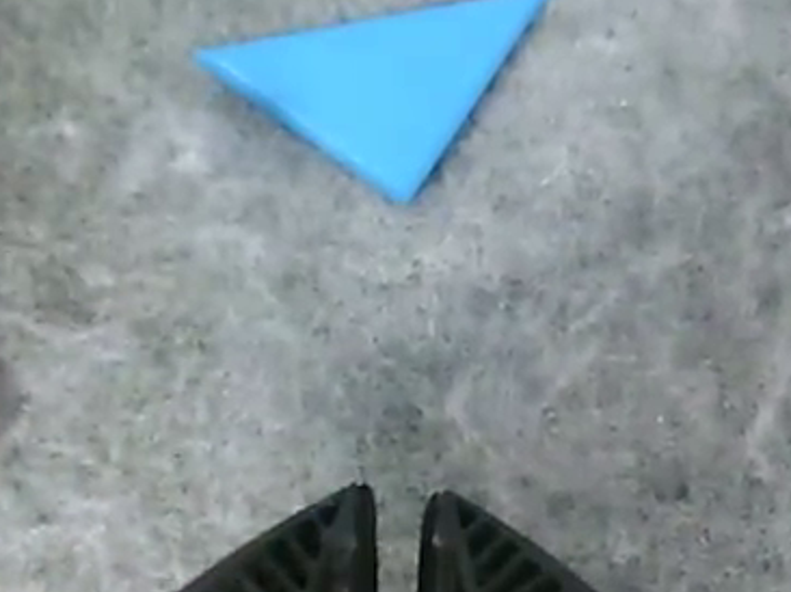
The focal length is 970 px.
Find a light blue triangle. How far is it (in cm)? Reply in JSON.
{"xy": [381, 76], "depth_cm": 13.3}
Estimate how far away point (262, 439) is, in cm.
14.0
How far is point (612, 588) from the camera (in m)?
0.146
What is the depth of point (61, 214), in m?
0.136
